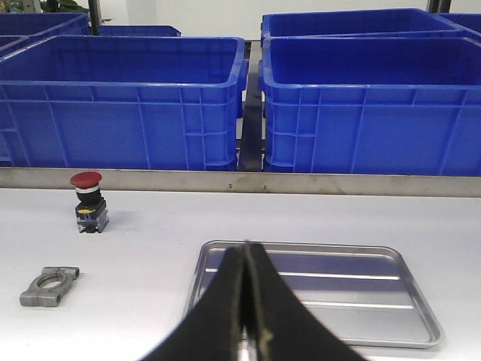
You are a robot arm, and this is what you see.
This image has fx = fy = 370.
From the wrist camera, does the silver tray located at (359,289) show up left or right of the gripper? Tell me briefly.
From what I can see, right.
How far forward, along the gripper's axis, is the silver tray located at (359,289) from the tips of the jaws? Answer in a sentence.
The silver tray located at (359,289) is 21.3 centimetres ahead.
In the camera on the hand, the silver tray located at (359,289) is how much up or down from the gripper center line? Tell me briefly.
Looks like 17.5 centimetres down.
